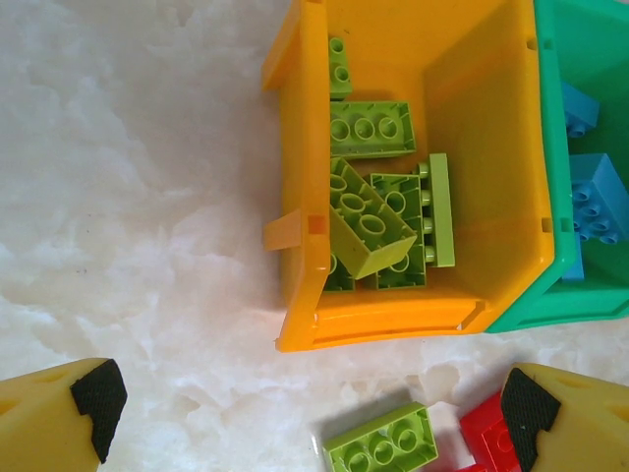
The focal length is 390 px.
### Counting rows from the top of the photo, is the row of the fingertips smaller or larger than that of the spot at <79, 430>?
smaller

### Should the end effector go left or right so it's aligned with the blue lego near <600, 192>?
right

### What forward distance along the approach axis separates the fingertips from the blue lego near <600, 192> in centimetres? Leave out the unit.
14

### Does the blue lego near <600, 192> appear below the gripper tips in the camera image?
no

